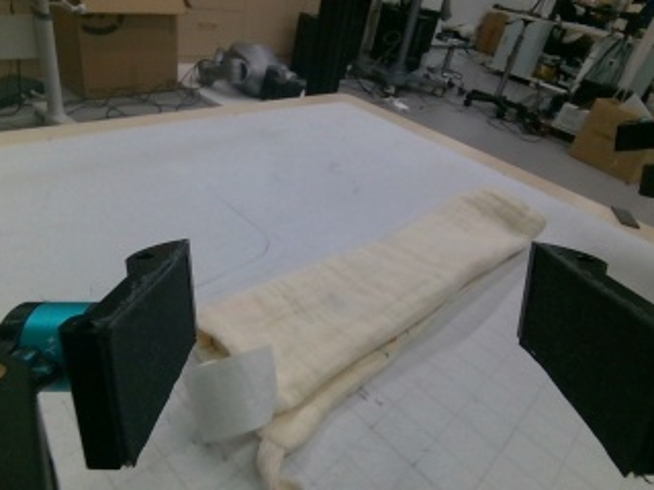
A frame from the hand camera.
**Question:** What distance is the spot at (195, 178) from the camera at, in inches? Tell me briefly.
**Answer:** Estimated at 14.5 inches.

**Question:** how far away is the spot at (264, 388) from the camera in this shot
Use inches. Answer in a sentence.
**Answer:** It's 7.1 inches away.

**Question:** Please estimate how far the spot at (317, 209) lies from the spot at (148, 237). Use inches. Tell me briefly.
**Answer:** Somewhere around 5.4 inches.

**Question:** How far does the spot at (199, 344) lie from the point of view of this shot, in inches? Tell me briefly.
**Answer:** 8.5 inches or so.

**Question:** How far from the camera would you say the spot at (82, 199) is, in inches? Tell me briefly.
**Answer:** 12.3 inches, roughly.

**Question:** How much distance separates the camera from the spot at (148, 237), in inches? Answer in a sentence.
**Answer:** Its depth is about 11.5 inches.

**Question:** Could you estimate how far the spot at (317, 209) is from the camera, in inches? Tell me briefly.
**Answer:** Depth: 14.5 inches.

